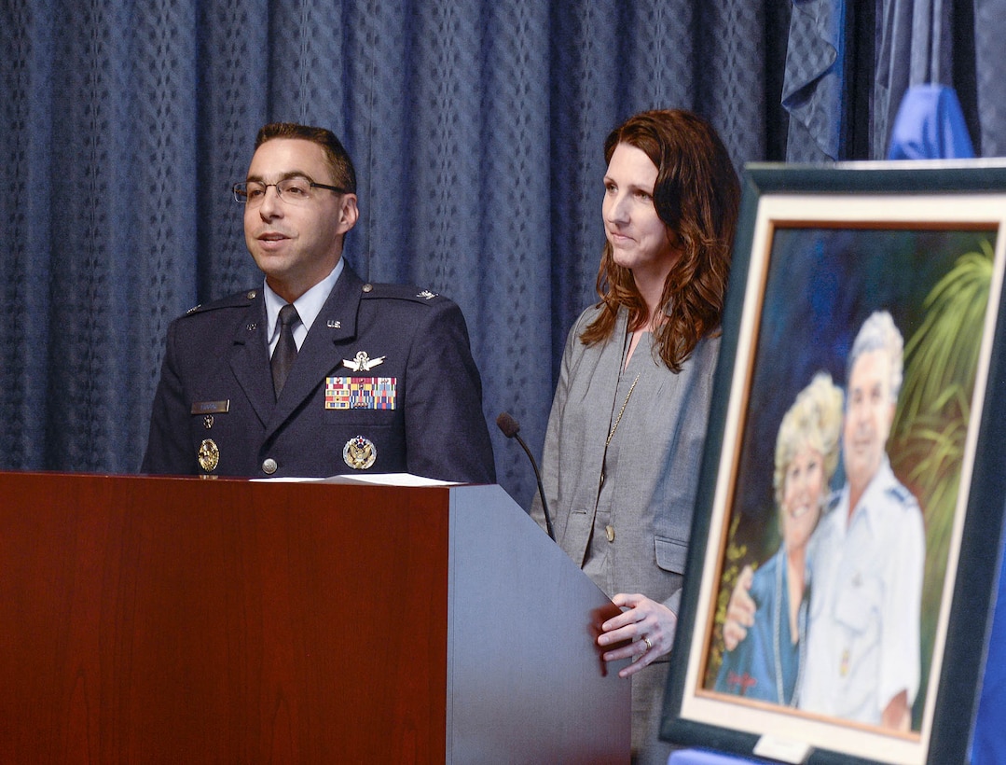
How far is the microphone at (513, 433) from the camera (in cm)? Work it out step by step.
Edge pixels: (498, 415), (556, 540)
Actual size parallel to the image plane ≈ 19.9 cm
Size in the image = √((556 - 498)² + (540 - 415)²) = 138 px
Focal length ≈ 3520 px
Depth = focal length × actual size / size in the image = 3520 × 19.9 / 138 = 507.6 cm
